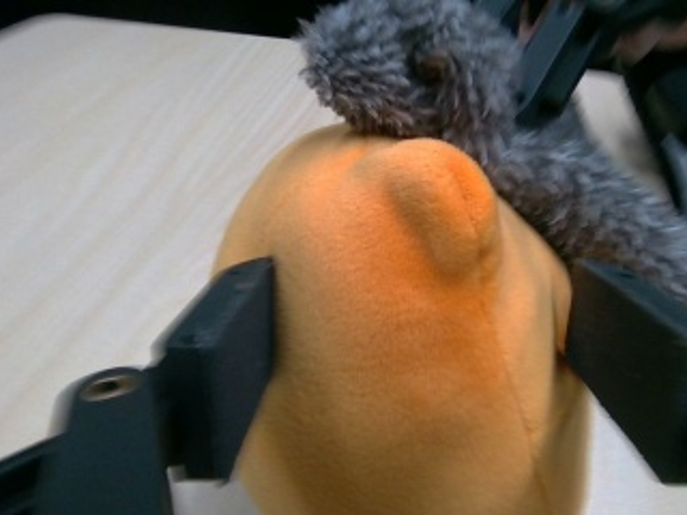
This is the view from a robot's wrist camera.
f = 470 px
A straight line from the orange plush near column 411, row 355 to the spot at pixel column 28, row 284 would be 23.6 cm long.
Along the camera's viewing axis, the spot at pixel column 668, row 310 is 7.0 cm out.
In this image, the depth of the orange plush near column 411, row 355 is roughly 7.9 cm.
Of the spot at pixel column 91, row 84 and the spot at pixel column 211, row 443, the shallower in depth is the spot at pixel column 211, row 443.
Of the spot at pixel column 544, row 378 and the spot at pixel column 28, row 284, the more distant from the viewpoint is the spot at pixel column 28, row 284.
From the viewpoint of this photo, the spot at pixel column 488, row 99 is 10.0 cm away.
